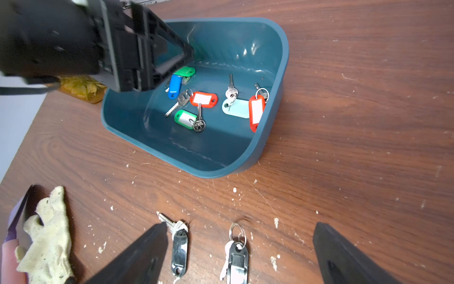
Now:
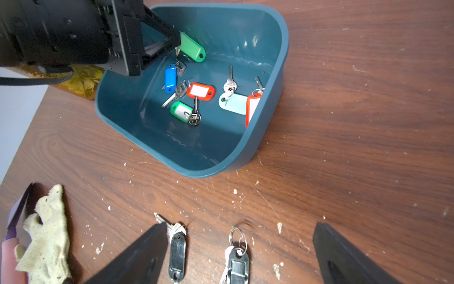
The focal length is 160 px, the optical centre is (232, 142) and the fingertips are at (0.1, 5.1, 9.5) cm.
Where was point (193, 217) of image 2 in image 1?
[194, 215]
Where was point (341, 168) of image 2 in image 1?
[331, 167]
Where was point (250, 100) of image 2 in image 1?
[251, 106]
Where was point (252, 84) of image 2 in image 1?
[252, 90]
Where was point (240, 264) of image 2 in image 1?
[239, 258]
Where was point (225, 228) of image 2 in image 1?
[226, 224]
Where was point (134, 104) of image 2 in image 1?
[137, 114]
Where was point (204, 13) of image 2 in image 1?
[204, 27]
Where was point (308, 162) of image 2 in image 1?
[302, 162]
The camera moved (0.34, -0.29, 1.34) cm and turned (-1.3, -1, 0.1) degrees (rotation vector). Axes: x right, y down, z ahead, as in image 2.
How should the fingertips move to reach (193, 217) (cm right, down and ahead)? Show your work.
In image 1: (194, 215)
Lens distortion: small
With the camera's turn undone = (194, 215) rotated by (1.3, 1, -0.1) degrees = (197, 210)
Disparity in y = 210 - 217 = -7 px, too small to triangulate
Estimated depth ≈ 19.9 cm
Right of the camera ≈ -4.9 cm
Down from the camera ≈ 8.8 cm
From the fingertips = (right, down, depth) - fingertips = (-4.9, 8.8, 19.9) - (0.1, 5.1, 9.5) = (-5.0, 3.7, 10.4) cm
Would closing now pinch that exact spot? no
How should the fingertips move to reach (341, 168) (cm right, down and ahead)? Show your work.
In image 1: (331, 167)
Lens distortion: small
With the camera's turn undone = (331, 167) rotated by (1.3, 1, -0.1) degrees = (335, 163)
Disparity in x = 335 - 341 = -6 px, too small to triangulate
Estimated depth ≈ 15.5 cm
Right of the camera = (x - centre x) × depth / focal length = (341 - 232) × 15.5 / 160 = 10.6 cm
Down from the camera = (y - centre y) × depth / focal length = (168 - 142) × 15.5 / 160 = 2.5 cm
From the fingertips = (right, down, depth) - fingertips = (10.6, 2.5, 15.5) - (0.1, 5.1, 9.5) = (10.5, -2.6, 6.0) cm
Would closing now pinch that exact spot? no
